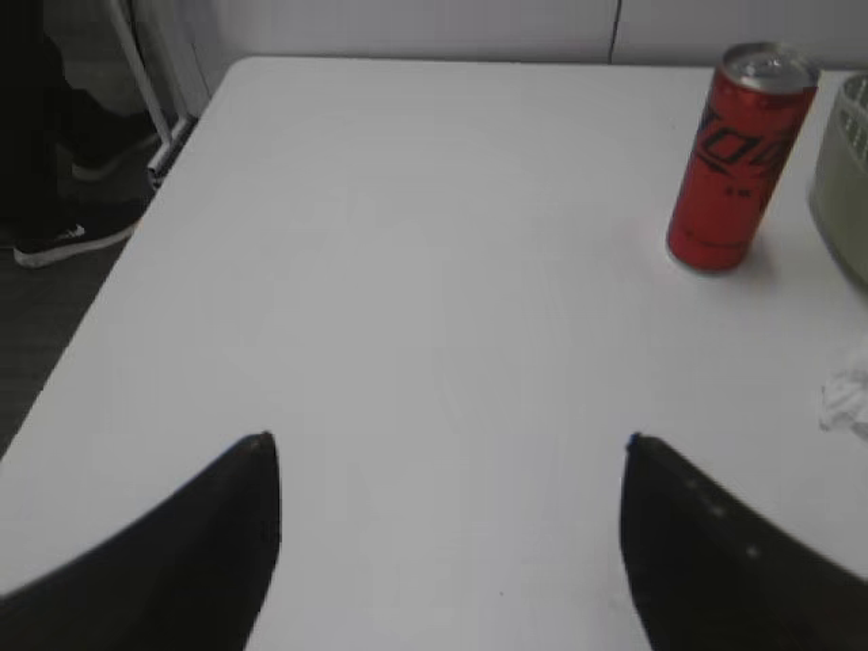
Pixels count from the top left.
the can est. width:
2.2in
